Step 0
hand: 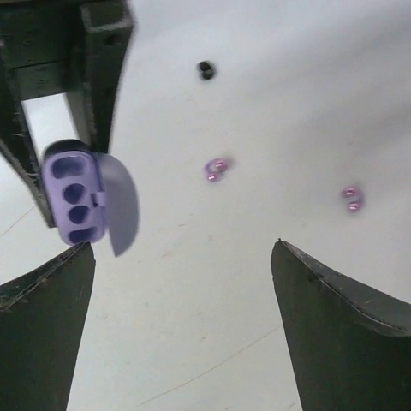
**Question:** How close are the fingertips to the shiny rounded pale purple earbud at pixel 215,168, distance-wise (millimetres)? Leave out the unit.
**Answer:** 313

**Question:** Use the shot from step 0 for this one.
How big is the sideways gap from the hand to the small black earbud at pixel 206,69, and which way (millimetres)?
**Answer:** 31 to the right

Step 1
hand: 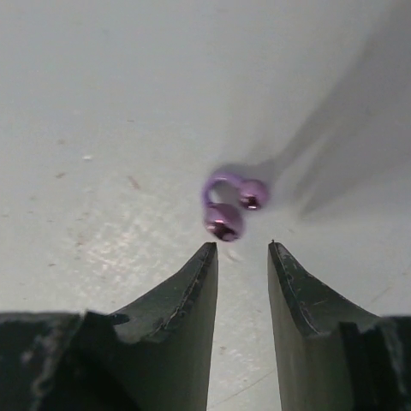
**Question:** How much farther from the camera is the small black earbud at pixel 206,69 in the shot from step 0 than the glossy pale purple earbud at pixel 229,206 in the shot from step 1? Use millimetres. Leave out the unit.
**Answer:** 344

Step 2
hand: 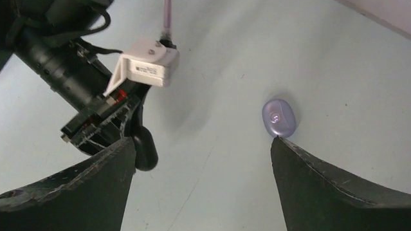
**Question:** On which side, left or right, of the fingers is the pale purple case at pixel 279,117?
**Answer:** right

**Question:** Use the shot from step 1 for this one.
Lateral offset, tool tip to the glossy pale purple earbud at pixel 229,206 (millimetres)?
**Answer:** 6 to the left

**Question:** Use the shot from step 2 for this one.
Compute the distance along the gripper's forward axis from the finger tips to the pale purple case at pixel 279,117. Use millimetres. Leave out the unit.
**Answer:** 181

